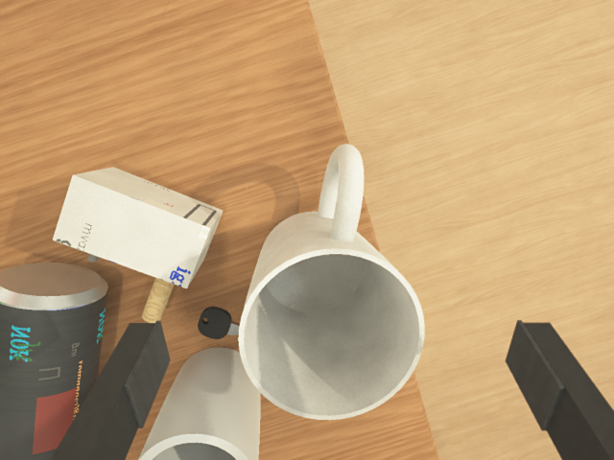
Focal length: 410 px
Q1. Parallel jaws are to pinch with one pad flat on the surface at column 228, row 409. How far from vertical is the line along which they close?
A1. 90 deg

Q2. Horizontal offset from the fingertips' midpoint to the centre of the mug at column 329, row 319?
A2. 11 mm

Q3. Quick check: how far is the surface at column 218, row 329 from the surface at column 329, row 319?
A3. 67 mm

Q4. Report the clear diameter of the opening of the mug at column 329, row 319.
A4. 67 mm

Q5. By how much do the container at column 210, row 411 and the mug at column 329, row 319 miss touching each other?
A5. 35 mm

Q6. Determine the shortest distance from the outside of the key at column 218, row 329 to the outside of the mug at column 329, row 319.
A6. 20 mm

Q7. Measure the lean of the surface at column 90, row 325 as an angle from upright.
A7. 19 deg

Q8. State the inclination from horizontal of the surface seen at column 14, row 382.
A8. 1 deg

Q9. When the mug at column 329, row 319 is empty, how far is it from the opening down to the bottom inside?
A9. 89 mm

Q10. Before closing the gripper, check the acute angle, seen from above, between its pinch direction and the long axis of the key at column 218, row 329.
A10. 23 deg

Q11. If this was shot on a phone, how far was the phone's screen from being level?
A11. 14 deg

